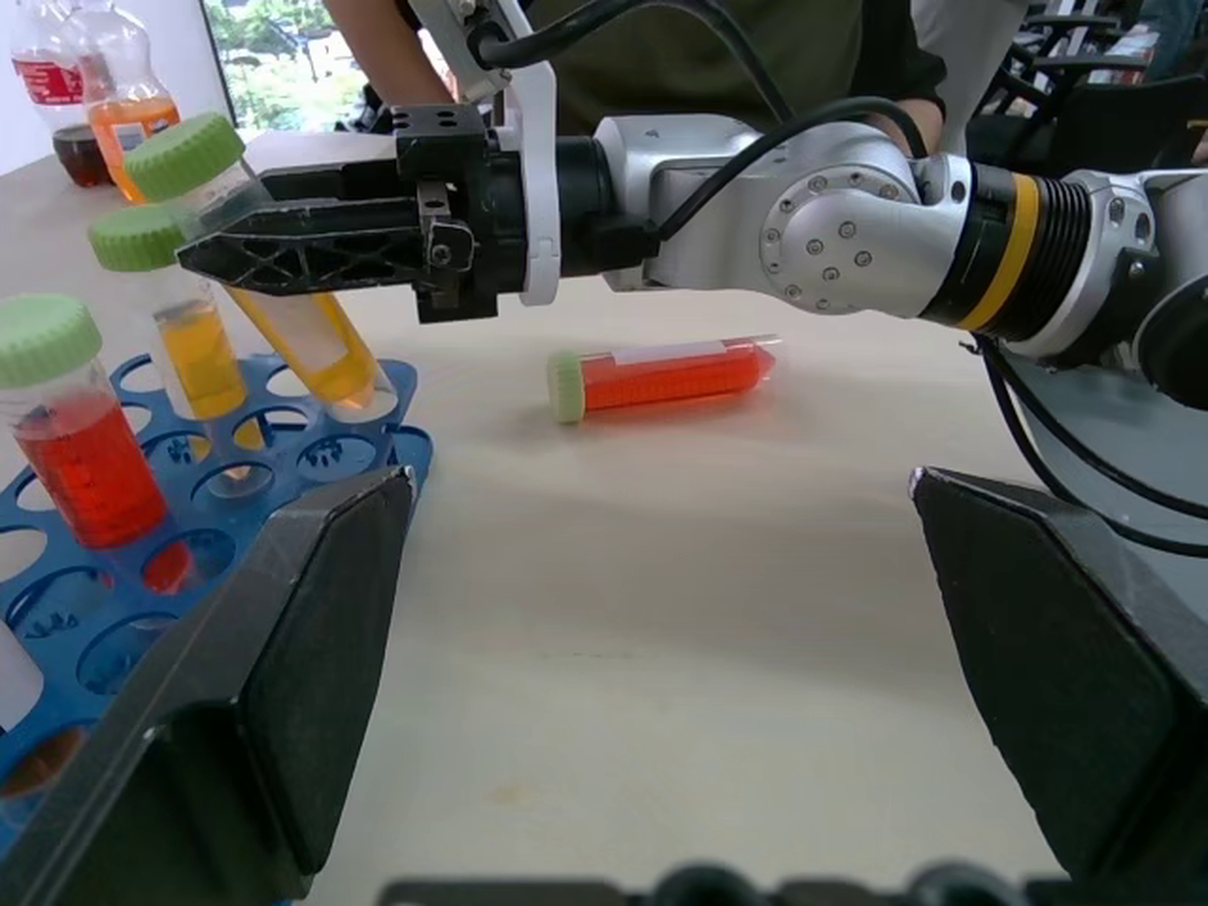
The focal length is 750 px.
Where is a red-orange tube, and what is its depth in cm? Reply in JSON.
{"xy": [665, 374], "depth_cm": 37.0}
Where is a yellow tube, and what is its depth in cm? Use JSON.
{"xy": [197, 340], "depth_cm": 27.5}
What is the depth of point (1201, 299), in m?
0.243
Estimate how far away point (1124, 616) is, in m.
0.064
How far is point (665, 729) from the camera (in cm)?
24.3
